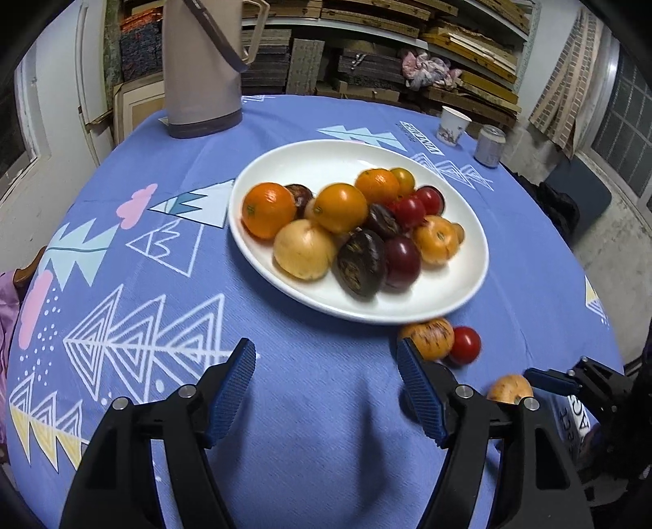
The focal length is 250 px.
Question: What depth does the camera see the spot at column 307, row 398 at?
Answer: Roughly 149 millimetres from the viewpoint.

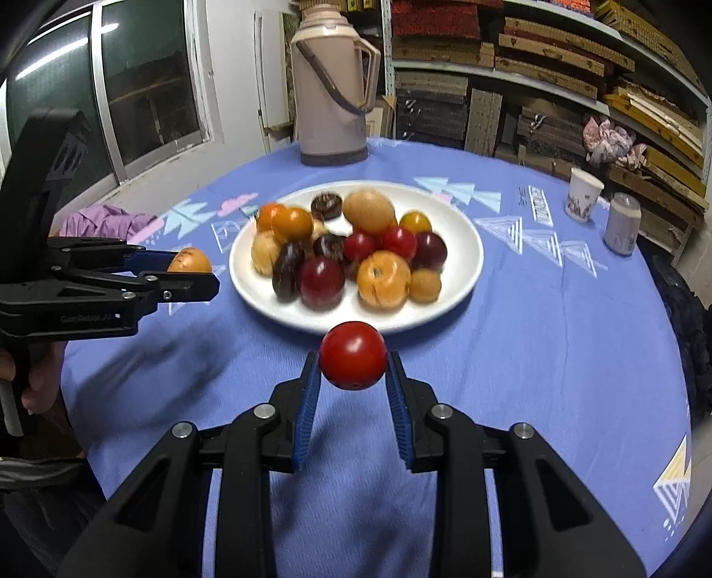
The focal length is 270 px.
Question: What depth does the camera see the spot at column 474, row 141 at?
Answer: Roughly 1168 millimetres from the viewpoint.

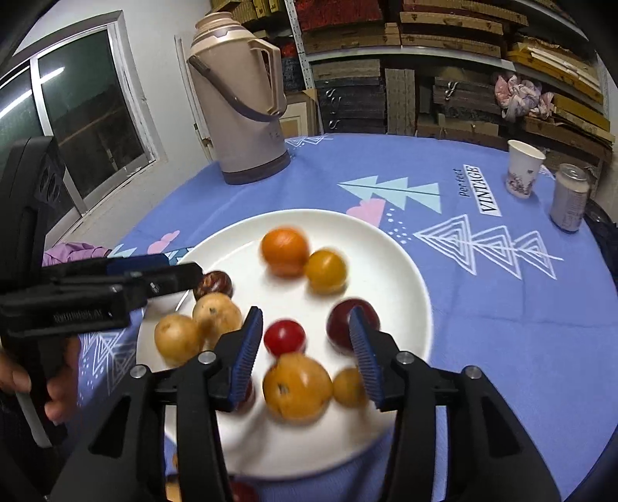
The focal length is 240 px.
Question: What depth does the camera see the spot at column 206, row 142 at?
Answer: Roughly 1372 millimetres from the viewpoint.

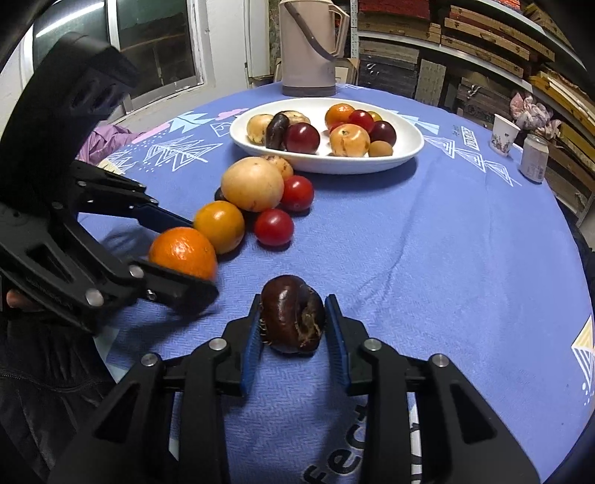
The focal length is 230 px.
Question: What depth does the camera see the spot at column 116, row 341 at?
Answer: Roughly 110 millimetres from the viewpoint.

